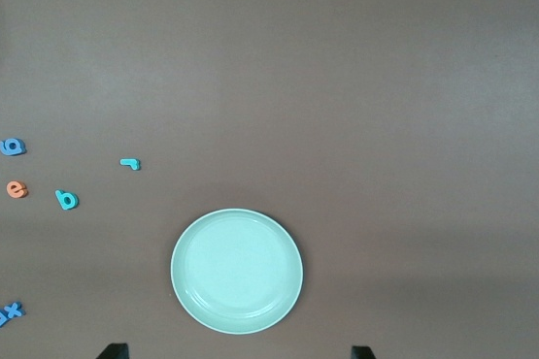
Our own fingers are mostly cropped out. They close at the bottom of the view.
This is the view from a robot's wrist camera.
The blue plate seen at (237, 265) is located forty-two centimetres from the end effector's fingertips.
